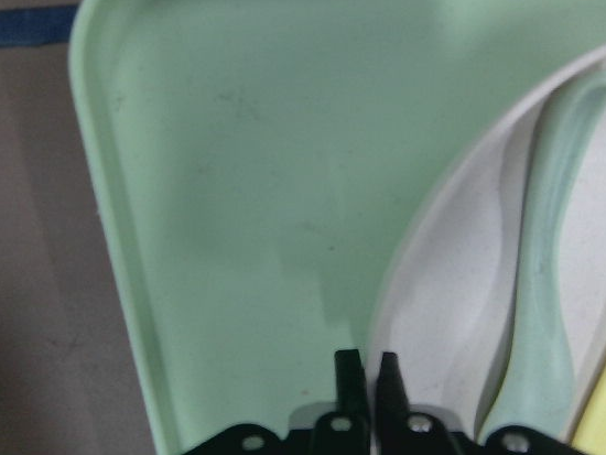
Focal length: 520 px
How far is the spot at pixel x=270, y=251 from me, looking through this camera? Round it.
20 cm.
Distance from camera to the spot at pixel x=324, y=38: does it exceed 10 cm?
Yes.
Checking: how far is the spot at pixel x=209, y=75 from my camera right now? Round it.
18 cm.
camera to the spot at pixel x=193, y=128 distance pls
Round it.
18 cm.
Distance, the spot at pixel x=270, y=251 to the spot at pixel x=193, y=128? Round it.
6 cm.
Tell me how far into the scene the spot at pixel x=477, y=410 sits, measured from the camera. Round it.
20 cm.
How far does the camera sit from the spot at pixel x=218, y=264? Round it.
20 cm.
